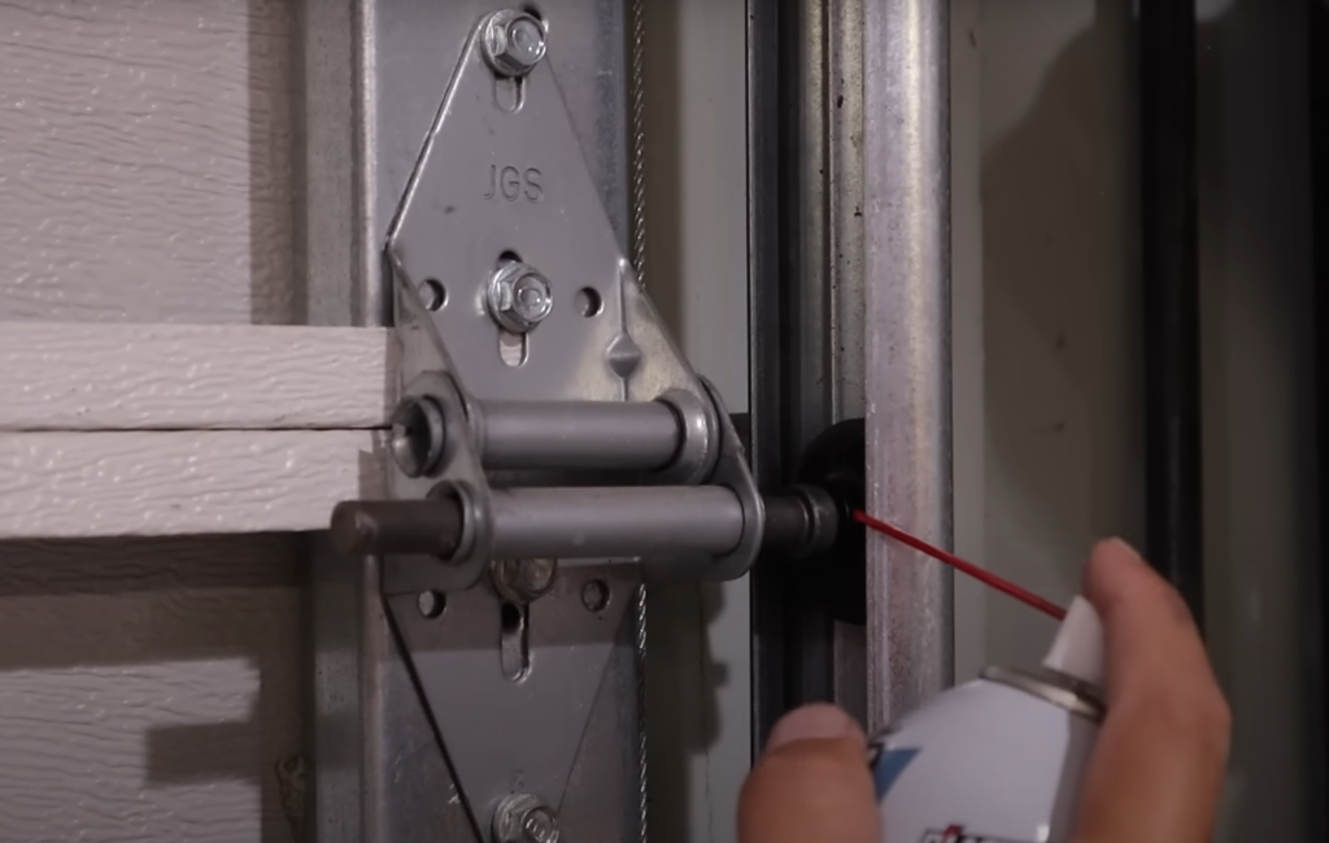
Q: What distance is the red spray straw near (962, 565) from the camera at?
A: 15.0 in.
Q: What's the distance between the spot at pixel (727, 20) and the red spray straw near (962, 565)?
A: 7.0 in.
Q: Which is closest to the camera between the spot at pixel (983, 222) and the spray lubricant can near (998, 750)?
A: The spray lubricant can near (998, 750).
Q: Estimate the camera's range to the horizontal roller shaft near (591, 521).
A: 14.3 in.
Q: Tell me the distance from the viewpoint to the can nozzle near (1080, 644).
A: 13.6 in.
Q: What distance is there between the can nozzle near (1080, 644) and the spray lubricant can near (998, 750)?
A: 1.3 in.
